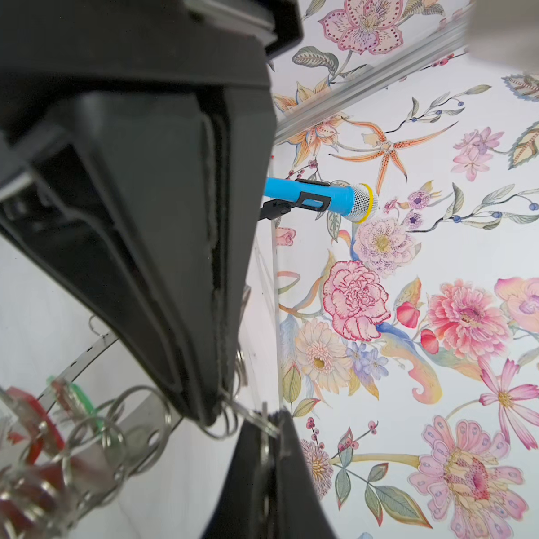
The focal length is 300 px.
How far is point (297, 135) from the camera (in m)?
0.809
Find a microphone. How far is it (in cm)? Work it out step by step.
Location: (352, 201)
Edges: (273, 198), (377, 203)
Apparent size = √((377 − 273)² + (203 − 198)²) = 104 px
Physical size ≈ 14.3 cm
Distance from the camera = focal length × physical size / apparent size = 300 × 14.3 / 104 = 41.2 cm
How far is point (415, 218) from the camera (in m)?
0.585
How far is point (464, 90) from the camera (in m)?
0.590
